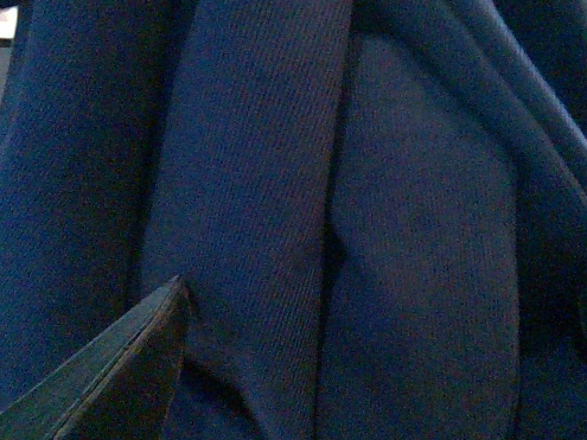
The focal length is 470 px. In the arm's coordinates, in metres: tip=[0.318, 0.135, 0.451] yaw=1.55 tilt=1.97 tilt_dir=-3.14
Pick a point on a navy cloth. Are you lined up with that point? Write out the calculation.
Navy cloth: pixel (307, 123)
Going straight down, the gripper lands at: (369, 282)
Offset right in the picture ≈ -0.015 m
Offset up in the picture ≈ -0.009 m (measured in the arm's xy plane; from this camera angle, the point appears above the landing spot)
Picture right, in the arm's axes = (cos(yaw), sin(yaw)) = (cos(1.55), sin(1.55)) = (0.021, 1.000)
Picture up, in the arm's axes = (-sin(yaw), cos(yaw)) = (-1.000, 0.021)
Move = offset right × picture right + offset up × picture up = -0.015 × (0.021, 1.000) + (-0.009) × (-1.000, 0.021) = (0.009, -0.015) m
Goal = tip + move = (0.318, 0.135) + (0.009, -0.015) = (0.327, 0.120) m
Length of the move = √(0.009² + (-0.015)²) = 0.017 m
Lined up (within 0.02 m)? 0.017 < 0.02, so yes
